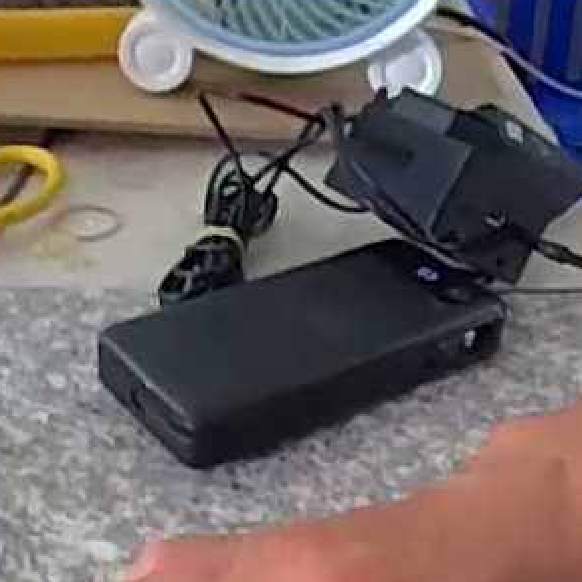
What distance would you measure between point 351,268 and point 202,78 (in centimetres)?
23.6

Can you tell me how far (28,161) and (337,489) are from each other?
291 mm

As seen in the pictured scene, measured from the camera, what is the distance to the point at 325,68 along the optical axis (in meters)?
0.65

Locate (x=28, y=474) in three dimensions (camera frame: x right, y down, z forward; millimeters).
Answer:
(-90, 63, 401)

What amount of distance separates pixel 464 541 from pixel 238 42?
41.3cm

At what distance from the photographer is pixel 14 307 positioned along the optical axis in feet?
1.60

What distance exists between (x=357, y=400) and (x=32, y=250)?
0.623 ft

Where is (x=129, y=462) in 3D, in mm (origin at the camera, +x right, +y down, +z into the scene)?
(-57, 61, 409)

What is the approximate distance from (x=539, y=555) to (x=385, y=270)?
21.3 centimetres

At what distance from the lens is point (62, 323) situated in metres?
0.48

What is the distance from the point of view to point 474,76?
2.671ft

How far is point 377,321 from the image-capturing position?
44.1 centimetres

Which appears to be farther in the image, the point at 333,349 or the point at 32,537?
the point at 333,349

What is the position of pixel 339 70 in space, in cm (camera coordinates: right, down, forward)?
(2.8, -12.5, 64.4)

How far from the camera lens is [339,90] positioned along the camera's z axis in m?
0.66

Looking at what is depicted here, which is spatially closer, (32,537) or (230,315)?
(32,537)

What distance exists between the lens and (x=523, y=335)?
0.49 meters

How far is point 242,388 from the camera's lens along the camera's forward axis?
1.330 ft

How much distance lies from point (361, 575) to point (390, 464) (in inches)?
5.71

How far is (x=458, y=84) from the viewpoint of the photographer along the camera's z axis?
2.668ft
